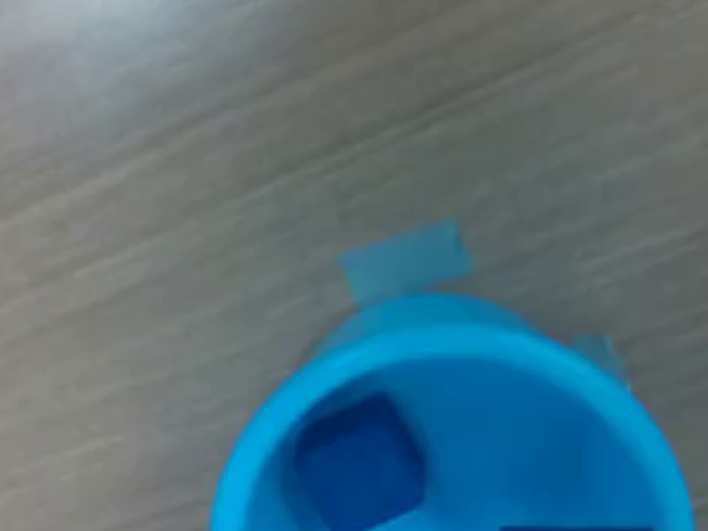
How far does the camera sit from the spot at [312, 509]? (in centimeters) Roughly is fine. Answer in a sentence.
The camera is 26 cm from the spot at [312, 509].
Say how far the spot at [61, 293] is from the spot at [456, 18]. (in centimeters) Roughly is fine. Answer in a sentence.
I get 13 cm.
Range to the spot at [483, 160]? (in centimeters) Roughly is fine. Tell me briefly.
26 cm.
